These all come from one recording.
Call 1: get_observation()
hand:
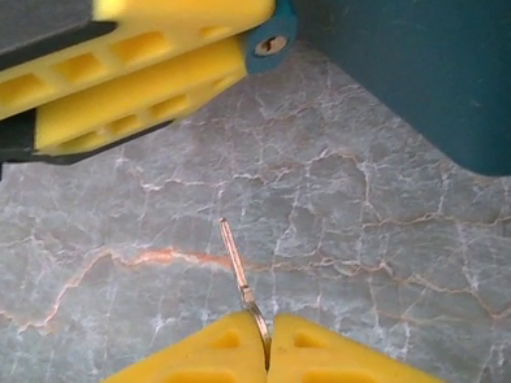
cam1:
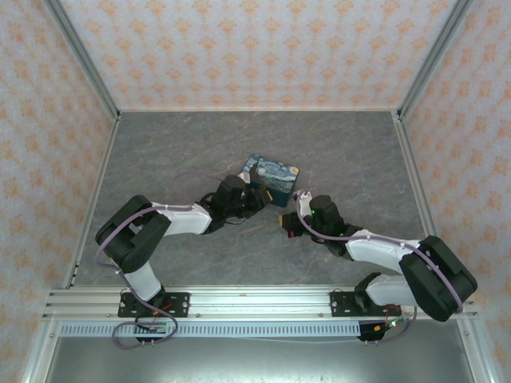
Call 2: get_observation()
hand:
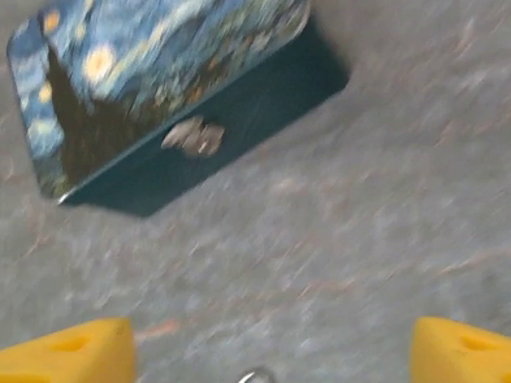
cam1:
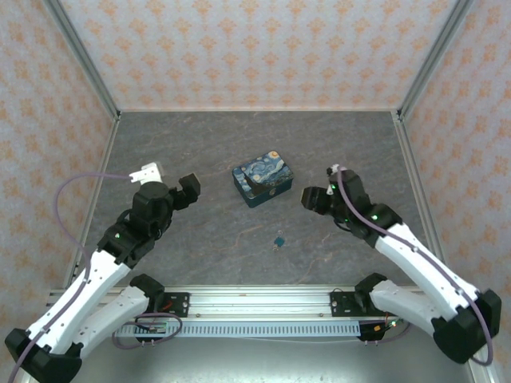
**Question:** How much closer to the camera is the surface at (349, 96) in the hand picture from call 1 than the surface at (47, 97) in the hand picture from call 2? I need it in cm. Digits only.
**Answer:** 11.5

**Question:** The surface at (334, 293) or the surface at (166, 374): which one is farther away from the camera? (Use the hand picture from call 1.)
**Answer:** surface at (334, 293)

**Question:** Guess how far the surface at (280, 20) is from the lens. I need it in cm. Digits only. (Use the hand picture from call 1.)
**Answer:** 10.4

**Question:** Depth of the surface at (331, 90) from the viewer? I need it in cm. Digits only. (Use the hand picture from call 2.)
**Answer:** 28.5

